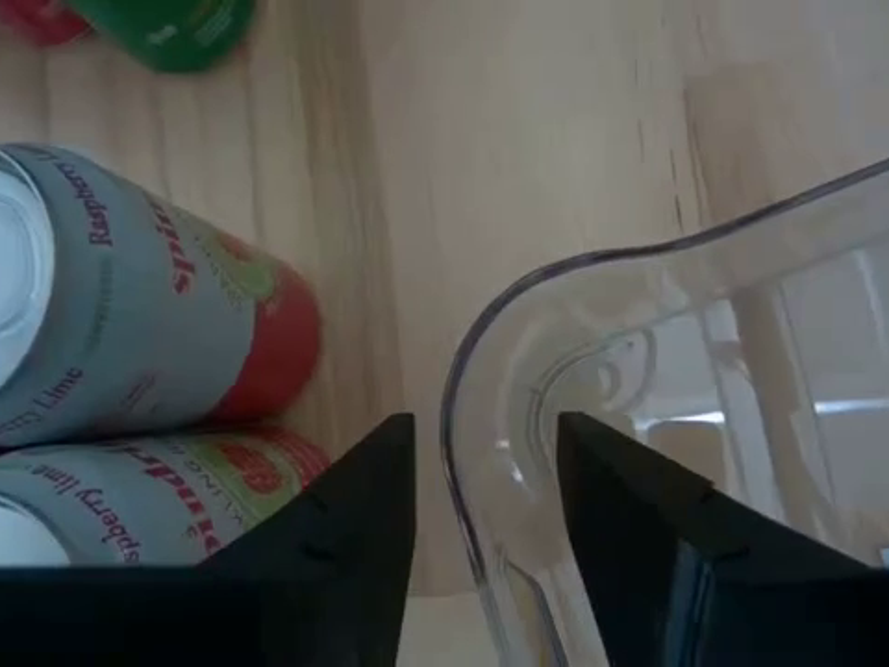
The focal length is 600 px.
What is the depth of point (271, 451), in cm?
17.8
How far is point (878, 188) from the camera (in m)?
0.192
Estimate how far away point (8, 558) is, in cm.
11.1
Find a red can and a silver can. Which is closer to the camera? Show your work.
Red can: at (60, 30), depth ≈ 24.7 cm
Silver can: at (47, 302), depth ≈ 10.9 cm
Depths: 10.9 < 24.7
Answer: silver can
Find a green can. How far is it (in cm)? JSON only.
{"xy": [175, 34], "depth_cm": 22.2}
